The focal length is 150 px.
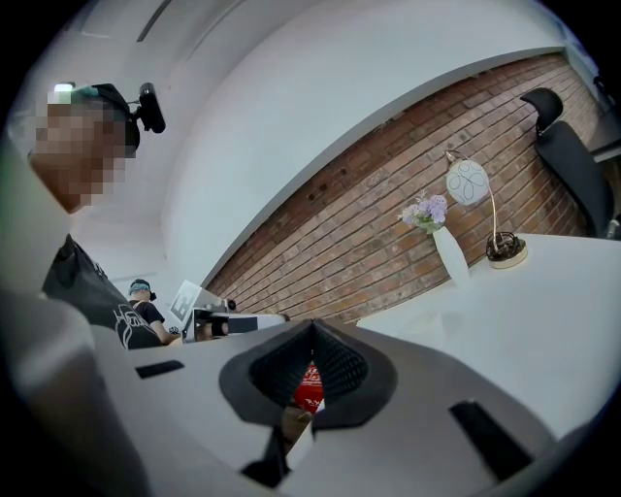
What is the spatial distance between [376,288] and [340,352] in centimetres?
61.1

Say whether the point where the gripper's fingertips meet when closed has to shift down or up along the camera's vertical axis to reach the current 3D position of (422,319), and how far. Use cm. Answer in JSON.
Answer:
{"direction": "down", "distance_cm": 12.6}

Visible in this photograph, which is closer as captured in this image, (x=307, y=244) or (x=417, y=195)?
(x=417, y=195)

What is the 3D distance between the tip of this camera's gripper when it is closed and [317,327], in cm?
1.6

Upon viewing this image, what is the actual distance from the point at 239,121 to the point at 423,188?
1143 millimetres

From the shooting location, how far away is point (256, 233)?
0.920 metres

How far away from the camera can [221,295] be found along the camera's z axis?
124.6 cm

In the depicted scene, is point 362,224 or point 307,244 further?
point 307,244

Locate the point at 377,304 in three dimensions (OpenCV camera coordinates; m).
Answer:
(0.298, 0.257, 0.609)

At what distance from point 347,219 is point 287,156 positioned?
394mm

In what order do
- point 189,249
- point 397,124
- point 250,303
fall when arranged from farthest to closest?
point 189,249, point 250,303, point 397,124

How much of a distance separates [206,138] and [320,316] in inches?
67.12

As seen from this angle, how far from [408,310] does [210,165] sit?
1.532 meters

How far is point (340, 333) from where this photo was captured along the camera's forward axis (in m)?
0.082

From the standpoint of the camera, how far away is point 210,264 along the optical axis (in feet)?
3.307

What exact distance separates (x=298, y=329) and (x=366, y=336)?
4.3cm

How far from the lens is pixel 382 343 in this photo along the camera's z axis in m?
0.068

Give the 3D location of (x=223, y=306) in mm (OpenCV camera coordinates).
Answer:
(-148, 98, 214)

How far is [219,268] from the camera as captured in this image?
107.2cm

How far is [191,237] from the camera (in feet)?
3.799

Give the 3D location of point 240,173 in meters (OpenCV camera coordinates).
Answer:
(-0.418, -0.433, 0.748)

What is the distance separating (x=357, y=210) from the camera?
619 millimetres

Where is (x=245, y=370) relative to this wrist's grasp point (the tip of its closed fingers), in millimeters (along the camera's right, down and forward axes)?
(-19, -4, -61)

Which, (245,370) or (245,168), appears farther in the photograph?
(245,168)

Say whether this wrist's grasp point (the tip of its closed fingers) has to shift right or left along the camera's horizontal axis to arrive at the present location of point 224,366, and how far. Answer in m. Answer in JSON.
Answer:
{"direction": "left", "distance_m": 0.029}

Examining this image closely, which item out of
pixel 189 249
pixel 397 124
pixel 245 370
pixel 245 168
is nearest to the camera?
pixel 245 370

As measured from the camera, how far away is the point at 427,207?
376 mm
